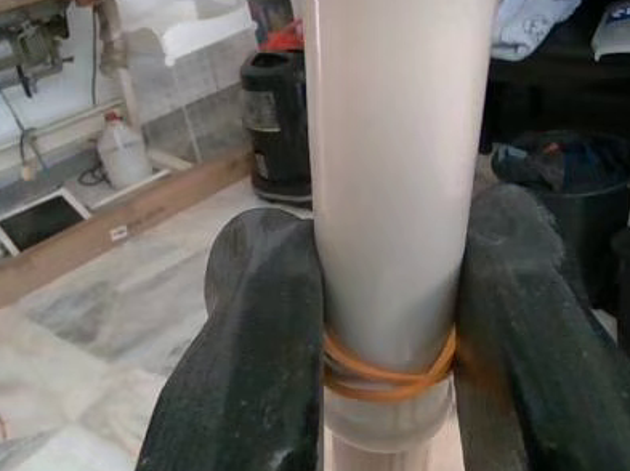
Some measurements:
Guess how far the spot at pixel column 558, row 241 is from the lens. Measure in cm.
8.7

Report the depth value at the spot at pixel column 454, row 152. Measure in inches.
3.0

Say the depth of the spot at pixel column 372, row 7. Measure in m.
0.065

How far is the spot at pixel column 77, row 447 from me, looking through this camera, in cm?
122.6

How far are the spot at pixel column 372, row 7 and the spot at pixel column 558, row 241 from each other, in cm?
4.2

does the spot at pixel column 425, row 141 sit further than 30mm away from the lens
Yes

